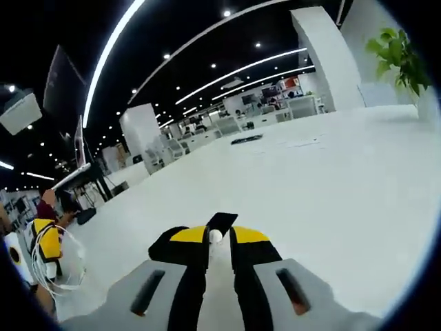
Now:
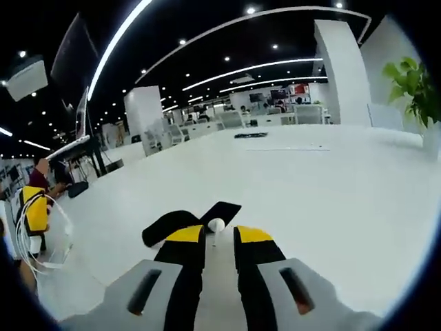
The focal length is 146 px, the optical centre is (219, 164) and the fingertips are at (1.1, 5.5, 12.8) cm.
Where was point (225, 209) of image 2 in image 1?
[223, 219]
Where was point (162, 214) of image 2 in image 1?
[164, 230]
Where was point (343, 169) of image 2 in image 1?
[340, 157]
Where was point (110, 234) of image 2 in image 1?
[121, 253]
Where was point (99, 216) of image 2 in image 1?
[109, 239]
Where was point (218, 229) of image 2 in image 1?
[215, 241]
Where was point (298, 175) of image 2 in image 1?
[293, 172]
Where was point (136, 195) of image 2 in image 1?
[141, 214]
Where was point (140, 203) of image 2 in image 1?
[146, 221]
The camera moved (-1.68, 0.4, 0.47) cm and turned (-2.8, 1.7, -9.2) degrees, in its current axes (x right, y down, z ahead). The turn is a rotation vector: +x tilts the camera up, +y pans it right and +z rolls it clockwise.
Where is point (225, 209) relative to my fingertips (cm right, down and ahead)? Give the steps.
Match in image 1: (223, 219)
Lens distortion: too large to triangulate
Depth by eye ≈ 17.2 cm
Right of the camera ≈ 0.8 cm
Down from the camera ≈ 5.5 cm
From the fingertips = (right, down, depth) - fingertips = (0.8, 5.5, 17.2) - (1.1, 5.5, 12.8) = (-0.3, 0.0, 4.4) cm
Between the fingers? no
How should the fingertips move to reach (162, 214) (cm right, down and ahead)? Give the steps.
Match in image 1: (164, 230)
Lens distortion: large, but it has little effect on this depth
With the camera's turn undone = (164, 230) rotated by (2.8, -1.7, 9.2) degrees = (151, 213)
Shift in x = 151 - 162 = -11 px
Pixels from centre = 151 - 219 = -68 px
Depth = (focal length · move right - pixels from centre · move ahead) / shift = (146 · (-1.68) - (-68) · 0.47) / (-11) = (-245.28 - (-31.96)) / (-11) = -213.32 / (-11) = 19.4 cm
Right of the camera ≈ -8.4 cm
Down from the camera ≈ 7.3 cm
From the fingertips = (right, down, depth) - fingertips = (-8.4, 7.3, 19.4) - (1.1, 5.5, 12.8) = (-9.5, 1.8, 6.6) cm
Between the fingers? no
